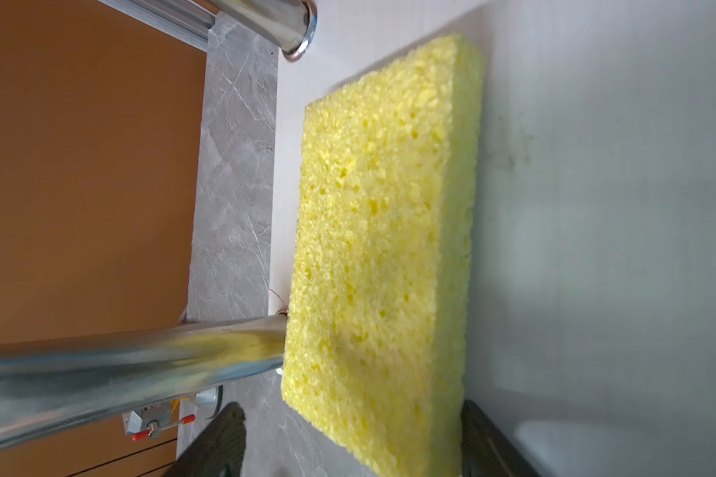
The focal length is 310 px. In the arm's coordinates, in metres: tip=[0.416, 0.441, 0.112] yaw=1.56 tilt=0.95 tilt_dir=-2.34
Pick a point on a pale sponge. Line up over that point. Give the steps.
Pale sponge: at (374, 369)
Spot straight below the gripper: (371, 407)
Error right in the picture ~ 0.002 m
Error up in the picture ~ 0.011 m
Picture right, in the arm's axes = (cos(yaw), sin(yaw)) = (cos(1.56), sin(1.56)) = (0.011, 1.000)
Picture up, in the arm's axes = (-sin(yaw), cos(yaw)) = (-1.000, 0.011)
Move = error right * picture right + error up * picture up = 0.002 * (0.011, 1.000) + 0.011 * (-1.000, 0.011) = (-0.011, 0.002) m
Goal = tip + move = (0.416, 0.441) + (-0.011, 0.002) = (0.405, 0.443) m
Length of the move = sqrt((-0.011)**2 + 0.002**2) = 0.011 m
Lined up before moving (within 0.02 m)? 0.011 < 0.02, so yes
